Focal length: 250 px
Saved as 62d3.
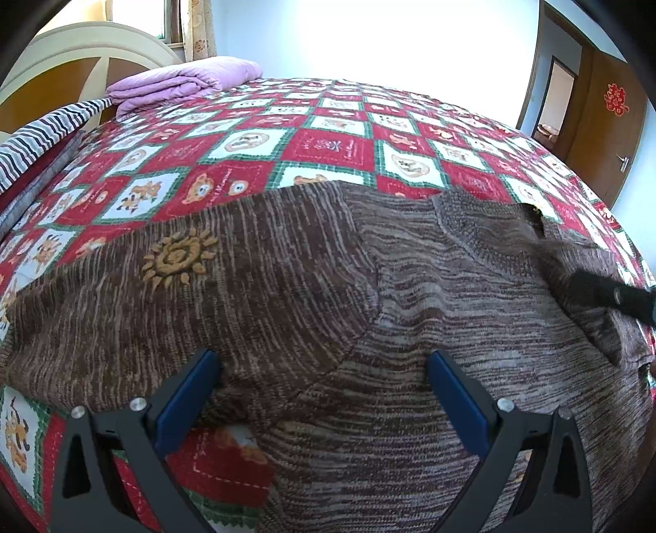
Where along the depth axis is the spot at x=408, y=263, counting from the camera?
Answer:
0.135 meters
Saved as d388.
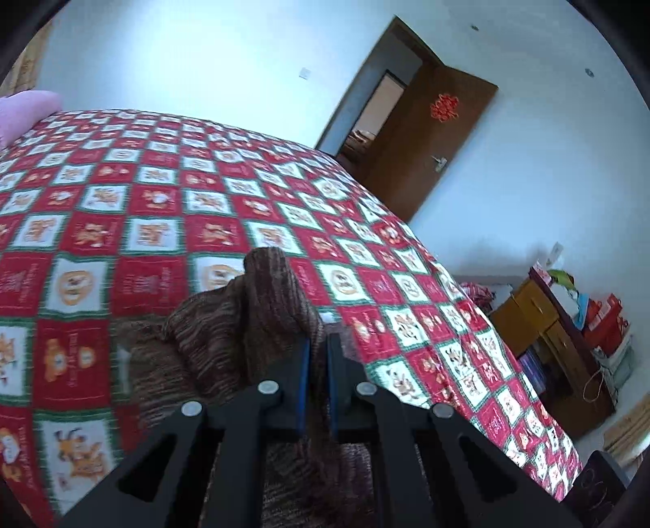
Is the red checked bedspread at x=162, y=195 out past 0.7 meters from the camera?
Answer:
No
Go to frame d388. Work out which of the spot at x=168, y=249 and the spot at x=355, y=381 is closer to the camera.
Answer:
The spot at x=355, y=381
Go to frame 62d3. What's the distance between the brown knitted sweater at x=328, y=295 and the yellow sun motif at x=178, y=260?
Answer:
0.089 meters
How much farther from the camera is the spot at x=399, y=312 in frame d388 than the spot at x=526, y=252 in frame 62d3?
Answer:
0.200 meters
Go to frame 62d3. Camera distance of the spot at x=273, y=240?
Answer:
0.139 meters
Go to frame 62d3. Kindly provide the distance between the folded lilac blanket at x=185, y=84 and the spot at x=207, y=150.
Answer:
0.565 meters
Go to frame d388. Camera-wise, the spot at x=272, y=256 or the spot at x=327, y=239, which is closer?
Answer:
The spot at x=272, y=256
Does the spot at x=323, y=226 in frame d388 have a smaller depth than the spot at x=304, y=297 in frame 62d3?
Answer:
No
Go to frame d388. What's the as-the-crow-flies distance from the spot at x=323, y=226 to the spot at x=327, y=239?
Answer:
0.037 meters
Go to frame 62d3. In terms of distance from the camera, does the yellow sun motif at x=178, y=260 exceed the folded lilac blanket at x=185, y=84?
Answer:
No
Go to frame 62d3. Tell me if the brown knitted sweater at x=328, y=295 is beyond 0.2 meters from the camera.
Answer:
No
